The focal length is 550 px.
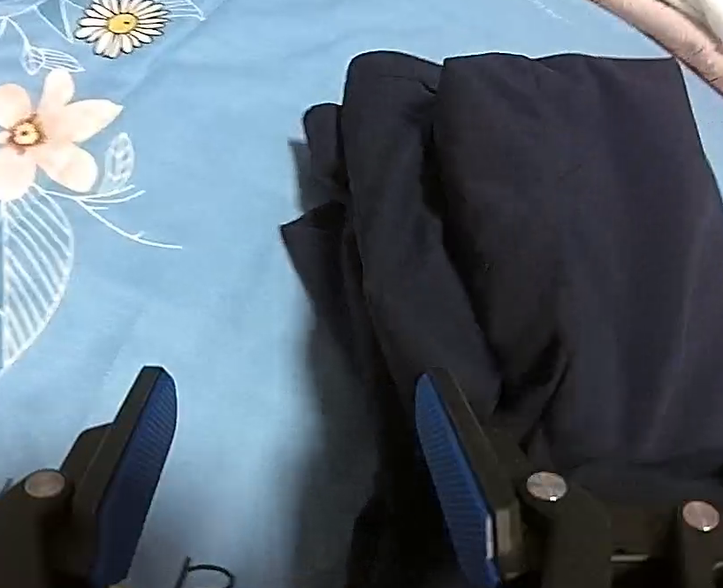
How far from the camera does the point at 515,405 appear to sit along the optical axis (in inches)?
6.69

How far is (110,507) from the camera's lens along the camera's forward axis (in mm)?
73

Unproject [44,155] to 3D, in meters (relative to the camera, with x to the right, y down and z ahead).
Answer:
(-0.149, -0.064, 0.219)

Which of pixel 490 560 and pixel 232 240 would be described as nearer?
pixel 490 560

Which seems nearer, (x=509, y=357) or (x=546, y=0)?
(x=509, y=357)

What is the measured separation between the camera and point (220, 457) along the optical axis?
0.613 feet

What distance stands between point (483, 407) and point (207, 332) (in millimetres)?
110

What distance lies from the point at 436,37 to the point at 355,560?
0.39 meters

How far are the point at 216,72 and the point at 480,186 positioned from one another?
18.5 cm

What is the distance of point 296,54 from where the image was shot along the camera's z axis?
0.33m

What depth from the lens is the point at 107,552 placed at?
6.7 cm

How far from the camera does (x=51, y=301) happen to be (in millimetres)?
186

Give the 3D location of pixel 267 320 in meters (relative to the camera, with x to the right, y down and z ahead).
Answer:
(-0.039, 0.011, 0.222)

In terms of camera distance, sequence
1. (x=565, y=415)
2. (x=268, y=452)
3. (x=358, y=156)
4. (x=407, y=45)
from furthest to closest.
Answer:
1. (x=407, y=45)
2. (x=358, y=156)
3. (x=268, y=452)
4. (x=565, y=415)

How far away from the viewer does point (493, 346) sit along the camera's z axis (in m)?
0.18

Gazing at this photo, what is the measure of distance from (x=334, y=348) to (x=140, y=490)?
0.468 ft

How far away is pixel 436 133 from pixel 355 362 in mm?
98

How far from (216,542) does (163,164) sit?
0.17 metres

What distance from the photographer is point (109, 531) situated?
7.0 centimetres

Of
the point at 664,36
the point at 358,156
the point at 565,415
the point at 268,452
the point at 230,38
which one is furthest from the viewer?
the point at 664,36

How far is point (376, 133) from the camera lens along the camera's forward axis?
22.1cm

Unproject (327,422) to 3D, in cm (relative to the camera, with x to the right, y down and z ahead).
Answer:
(-1.3, 5.0, 20.8)

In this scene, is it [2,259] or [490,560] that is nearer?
[490,560]
